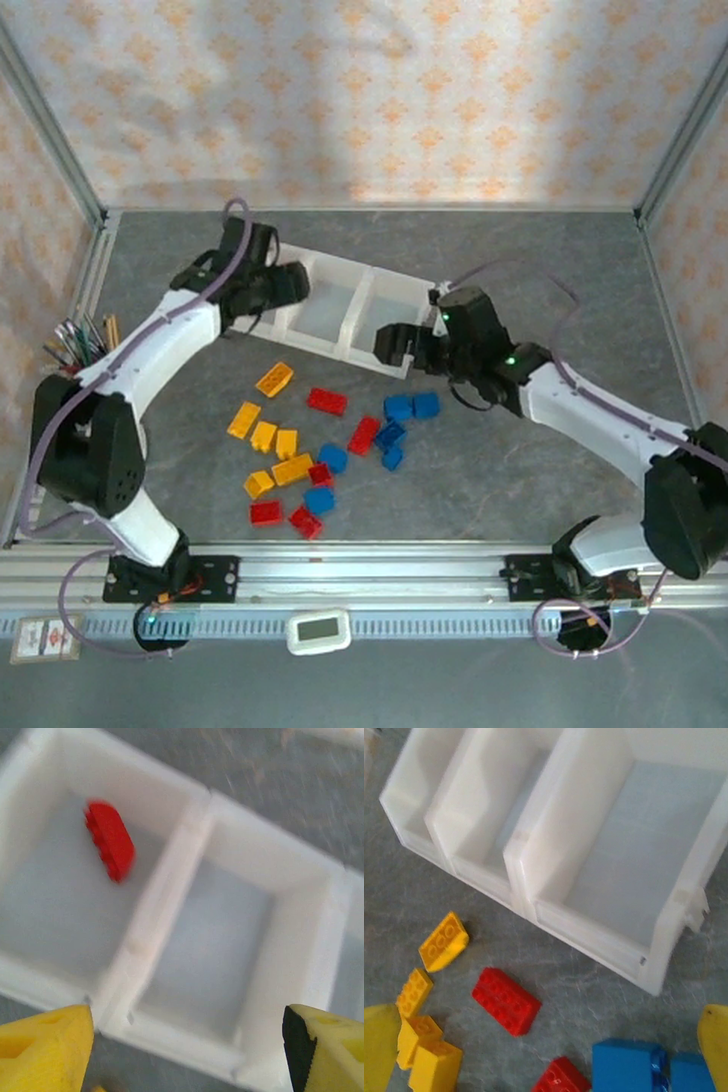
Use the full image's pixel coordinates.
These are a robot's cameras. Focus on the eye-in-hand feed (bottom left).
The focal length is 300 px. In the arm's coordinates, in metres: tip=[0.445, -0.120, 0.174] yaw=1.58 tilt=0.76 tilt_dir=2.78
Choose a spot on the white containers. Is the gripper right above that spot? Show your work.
White containers: at (169, 897)
Where the gripper would land: (137, 1003)
Gap right in the picture ≈ 0.017 m
Gap up in the picture ≈ 0.063 m
Picture right, in the arm's axes = (cos(yaw), sin(yaw)) = (cos(1.58), sin(1.58)) = (-0.009, 1.000)
Picture up, in the arm's axes = (-sin(yaw), cos(yaw)) = (-1.000, -0.009)
Move = gap right × picture right + gap up × picture up = 0.017 × (-0.009, 1.000) + 0.063 × (-1.000, -0.009) = (-0.063, 0.016) m
Target = tip + move = (0.445, -0.120) + (-0.063, 0.016) = (0.382, -0.104) m
Length of the move = √((-0.063)² + 0.016²) = 0.065 m
Lined up (within 0.02 m)? 0.065 ≥ 0.02, so no
